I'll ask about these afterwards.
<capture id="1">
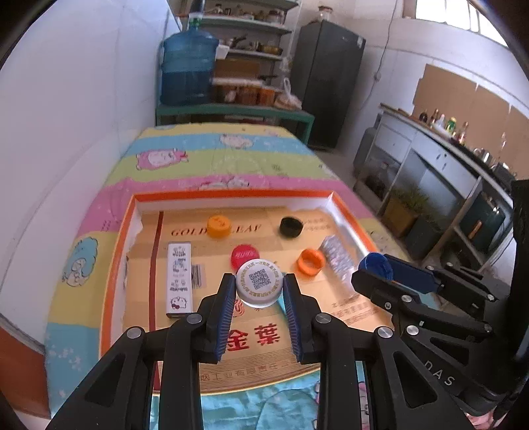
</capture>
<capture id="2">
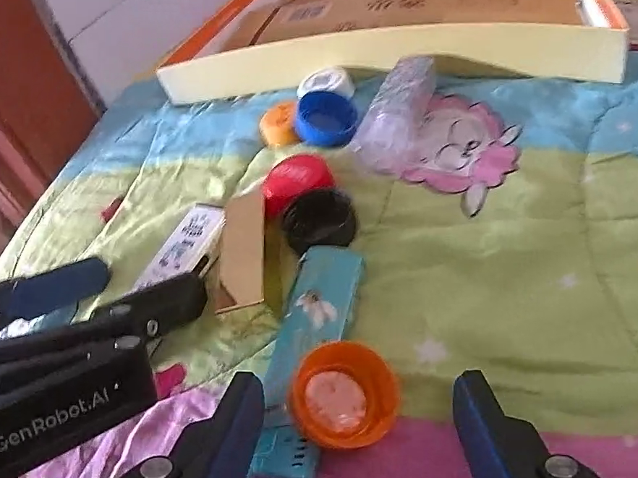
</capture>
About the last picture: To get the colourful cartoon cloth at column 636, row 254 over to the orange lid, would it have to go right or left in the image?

left

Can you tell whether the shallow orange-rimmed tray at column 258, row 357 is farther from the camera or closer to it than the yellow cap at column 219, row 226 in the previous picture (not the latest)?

closer

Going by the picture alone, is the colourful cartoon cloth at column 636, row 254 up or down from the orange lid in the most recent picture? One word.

up

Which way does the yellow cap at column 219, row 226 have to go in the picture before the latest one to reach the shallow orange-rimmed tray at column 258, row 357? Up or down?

down

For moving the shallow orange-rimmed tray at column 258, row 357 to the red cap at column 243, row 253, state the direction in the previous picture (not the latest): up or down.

up

